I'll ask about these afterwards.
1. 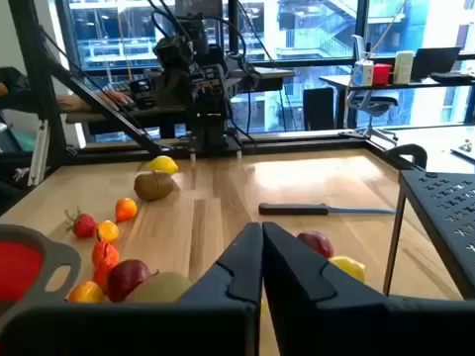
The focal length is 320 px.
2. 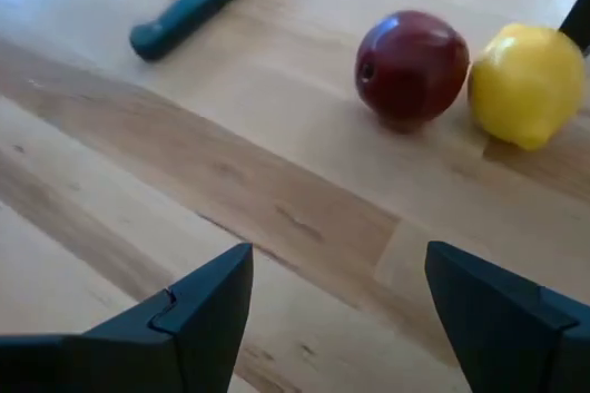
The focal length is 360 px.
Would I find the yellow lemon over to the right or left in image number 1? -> Left.
